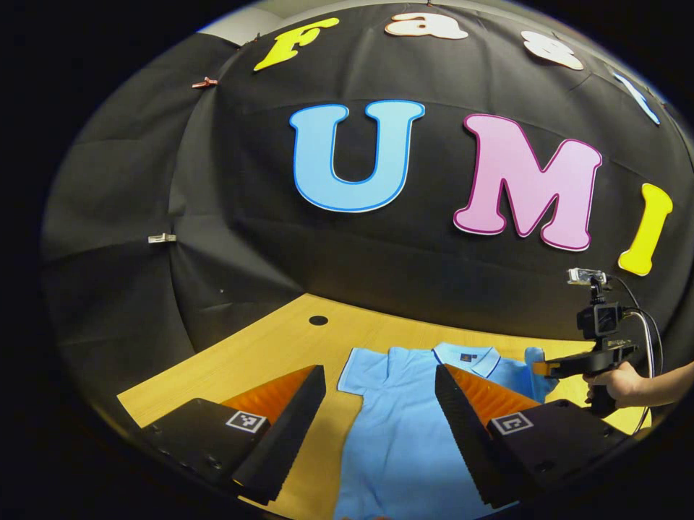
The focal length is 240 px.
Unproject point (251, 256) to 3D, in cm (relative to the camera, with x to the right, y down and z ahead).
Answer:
(-32.3, -1.4, 73.1)

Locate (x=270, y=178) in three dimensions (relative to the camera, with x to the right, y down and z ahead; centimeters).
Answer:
(-22.6, -26.5, 60.5)

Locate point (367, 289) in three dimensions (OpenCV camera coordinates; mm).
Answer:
(55, 93, 626)

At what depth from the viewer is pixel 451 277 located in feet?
1.683

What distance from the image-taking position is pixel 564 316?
1.291ft

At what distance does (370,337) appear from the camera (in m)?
0.534

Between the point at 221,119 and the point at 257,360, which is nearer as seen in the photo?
the point at 257,360

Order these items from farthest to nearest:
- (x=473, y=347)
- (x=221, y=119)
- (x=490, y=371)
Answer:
(x=221, y=119)
(x=473, y=347)
(x=490, y=371)

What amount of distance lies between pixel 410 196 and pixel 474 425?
48.4 centimetres

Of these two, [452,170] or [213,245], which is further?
[213,245]

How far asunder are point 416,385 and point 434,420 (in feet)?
0.324

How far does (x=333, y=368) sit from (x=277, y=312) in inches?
11.17

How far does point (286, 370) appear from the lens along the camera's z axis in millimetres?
405

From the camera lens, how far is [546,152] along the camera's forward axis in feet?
0.991

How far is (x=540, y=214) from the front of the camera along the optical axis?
35.6 centimetres

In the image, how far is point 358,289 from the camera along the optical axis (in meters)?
0.639

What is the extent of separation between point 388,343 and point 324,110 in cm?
67.8

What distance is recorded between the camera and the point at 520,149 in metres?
0.332

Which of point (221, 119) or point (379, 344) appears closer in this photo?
point (379, 344)

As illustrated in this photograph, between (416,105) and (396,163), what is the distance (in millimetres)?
177

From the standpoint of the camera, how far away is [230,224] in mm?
715

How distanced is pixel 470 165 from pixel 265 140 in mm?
555

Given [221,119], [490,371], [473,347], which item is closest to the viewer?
[490,371]
